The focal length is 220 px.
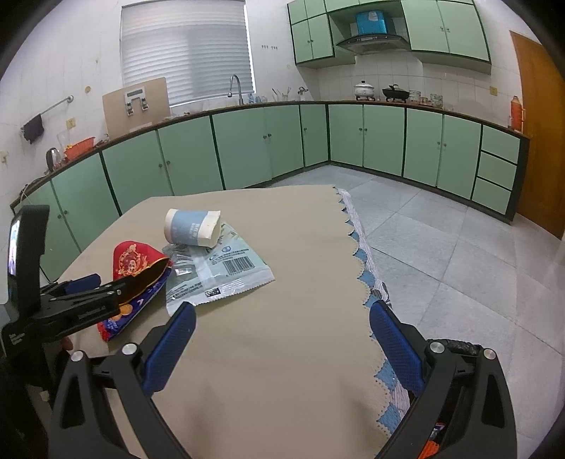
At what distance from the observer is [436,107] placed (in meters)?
1.283

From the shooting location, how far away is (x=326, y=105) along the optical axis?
2.081 meters

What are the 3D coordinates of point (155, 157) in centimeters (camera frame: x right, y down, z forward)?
(-91.0, -59.7, 127.2)

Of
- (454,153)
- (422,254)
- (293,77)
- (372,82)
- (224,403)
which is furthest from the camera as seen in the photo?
(293,77)

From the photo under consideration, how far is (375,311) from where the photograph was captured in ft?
0.331

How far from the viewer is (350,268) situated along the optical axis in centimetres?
23.3

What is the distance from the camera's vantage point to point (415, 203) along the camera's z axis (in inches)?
57.68

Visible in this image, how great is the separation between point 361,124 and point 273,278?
2.232m

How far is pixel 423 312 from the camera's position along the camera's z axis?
0.696m

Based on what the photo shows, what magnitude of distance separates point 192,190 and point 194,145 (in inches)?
13.90

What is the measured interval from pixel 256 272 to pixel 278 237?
0.085m

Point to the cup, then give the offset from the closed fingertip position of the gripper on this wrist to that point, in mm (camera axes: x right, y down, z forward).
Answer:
(192, 226), offset (-117, -55, 131)

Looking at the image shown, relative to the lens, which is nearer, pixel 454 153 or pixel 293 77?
pixel 454 153

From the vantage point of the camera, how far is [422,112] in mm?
1345

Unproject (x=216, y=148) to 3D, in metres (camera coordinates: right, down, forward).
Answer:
(-0.527, -0.737, 1.557)

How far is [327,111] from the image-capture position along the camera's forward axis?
83.54 inches

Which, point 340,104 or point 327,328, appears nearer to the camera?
point 327,328

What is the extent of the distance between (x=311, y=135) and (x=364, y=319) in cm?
231.0
